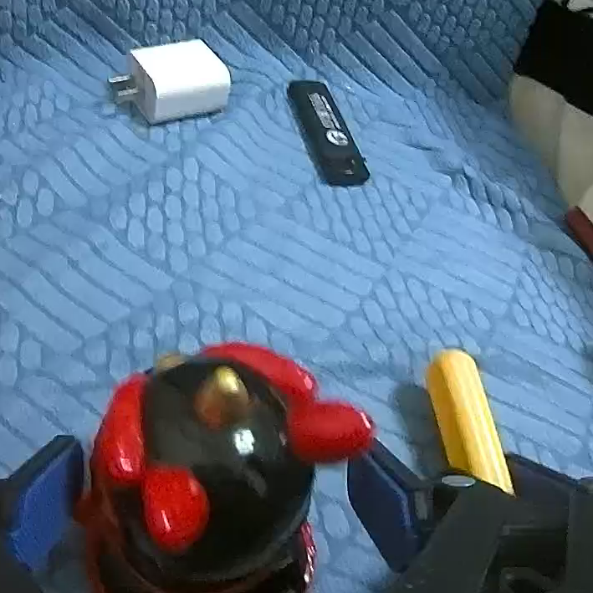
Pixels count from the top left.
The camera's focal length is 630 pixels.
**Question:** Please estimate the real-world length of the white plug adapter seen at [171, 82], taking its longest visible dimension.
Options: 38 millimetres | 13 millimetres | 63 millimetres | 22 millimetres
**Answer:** 63 millimetres

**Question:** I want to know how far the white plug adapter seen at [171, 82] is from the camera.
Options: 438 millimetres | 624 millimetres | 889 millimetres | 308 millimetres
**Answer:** 308 millimetres

